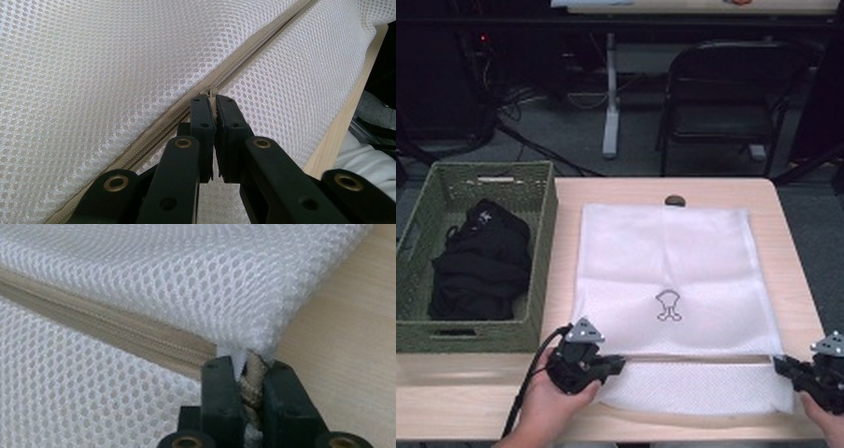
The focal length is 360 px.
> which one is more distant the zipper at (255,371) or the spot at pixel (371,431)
the spot at pixel (371,431)
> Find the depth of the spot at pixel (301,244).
11.9cm
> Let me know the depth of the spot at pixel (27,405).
13.5cm
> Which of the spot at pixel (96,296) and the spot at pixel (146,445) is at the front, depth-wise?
the spot at pixel (146,445)
